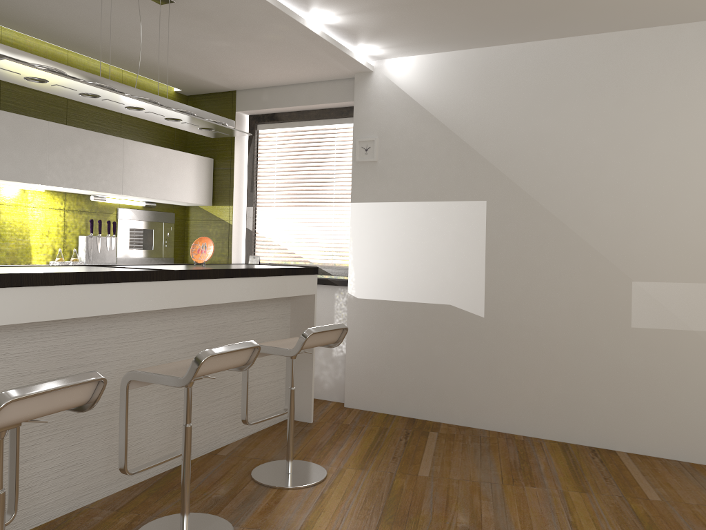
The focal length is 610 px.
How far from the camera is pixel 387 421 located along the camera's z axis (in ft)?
14.9

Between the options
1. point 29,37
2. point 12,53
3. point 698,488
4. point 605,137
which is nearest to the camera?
point 12,53

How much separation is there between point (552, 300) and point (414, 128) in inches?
64.2

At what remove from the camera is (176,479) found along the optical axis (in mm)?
3298

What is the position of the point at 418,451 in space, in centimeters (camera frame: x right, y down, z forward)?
(41, 118, 388)

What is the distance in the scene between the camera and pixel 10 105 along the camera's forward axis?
4201mm

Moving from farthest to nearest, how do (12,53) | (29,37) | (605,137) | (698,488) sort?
1. (29,37)
2. (605,137)
3. (698,488)
4. (12,53)

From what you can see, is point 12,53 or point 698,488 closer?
point 12,53

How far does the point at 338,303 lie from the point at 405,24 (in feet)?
7.30

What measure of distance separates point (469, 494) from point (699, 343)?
1808 millimetres

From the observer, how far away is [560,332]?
418 centimetres

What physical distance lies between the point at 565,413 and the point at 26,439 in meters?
3.25

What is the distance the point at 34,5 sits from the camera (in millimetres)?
3656

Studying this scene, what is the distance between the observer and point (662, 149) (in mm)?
3898

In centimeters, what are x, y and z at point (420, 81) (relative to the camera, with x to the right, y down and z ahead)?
(51, -139, 462)

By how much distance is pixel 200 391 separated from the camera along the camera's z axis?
12.0 feet

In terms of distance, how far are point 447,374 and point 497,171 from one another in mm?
1524

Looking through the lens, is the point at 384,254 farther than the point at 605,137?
Yes

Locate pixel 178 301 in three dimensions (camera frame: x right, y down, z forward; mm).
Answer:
(-899, 191, 3158)

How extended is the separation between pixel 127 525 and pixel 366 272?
2.62m

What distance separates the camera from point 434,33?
416 centimetres

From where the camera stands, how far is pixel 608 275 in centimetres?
404
